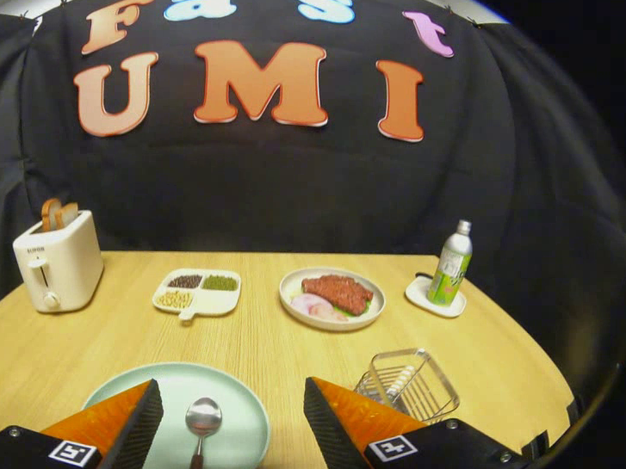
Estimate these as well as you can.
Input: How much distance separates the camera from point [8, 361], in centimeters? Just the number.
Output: 18.5
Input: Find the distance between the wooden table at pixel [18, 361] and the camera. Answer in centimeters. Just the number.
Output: 19.8
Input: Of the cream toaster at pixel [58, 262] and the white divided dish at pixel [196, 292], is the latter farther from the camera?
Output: Yes.
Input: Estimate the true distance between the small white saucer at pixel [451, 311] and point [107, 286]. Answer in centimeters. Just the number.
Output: 72.3
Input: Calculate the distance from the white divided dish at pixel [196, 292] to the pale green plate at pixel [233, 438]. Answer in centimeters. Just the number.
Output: 32.8
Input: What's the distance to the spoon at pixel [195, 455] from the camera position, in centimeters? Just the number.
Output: 16.9
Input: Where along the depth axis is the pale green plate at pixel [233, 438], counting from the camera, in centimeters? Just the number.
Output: 20.5
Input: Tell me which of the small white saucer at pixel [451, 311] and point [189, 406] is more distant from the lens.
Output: small white saucer at pixel [451, 311]
